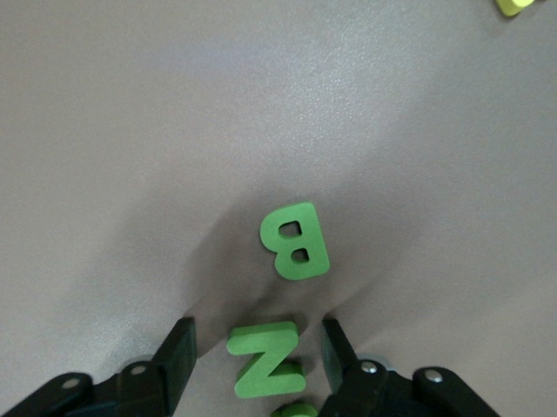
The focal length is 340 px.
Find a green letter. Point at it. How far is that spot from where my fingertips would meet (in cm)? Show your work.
Where the fingertips would meet: pixel (258, 332), depth ≈ 16.4 cm
Green letter: pixel (302, 213), depth ≈ 13.8 cm
Ahead = object depth - fingertip depth = 13.8 - 16.4 = -2.6 cm
Right of the fingertips ≈ 2.0 cm
Down from the fingertips ≈ -5.8 cm
Total distance = sqrt(ahead^2 + right^2 + down^2) = sqrt((-2.6)^2 + 2.0^2 + (-5.8)^2) = 6.7 cm
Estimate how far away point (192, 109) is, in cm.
14.2
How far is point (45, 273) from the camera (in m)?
0.153
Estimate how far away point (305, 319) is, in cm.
15.0
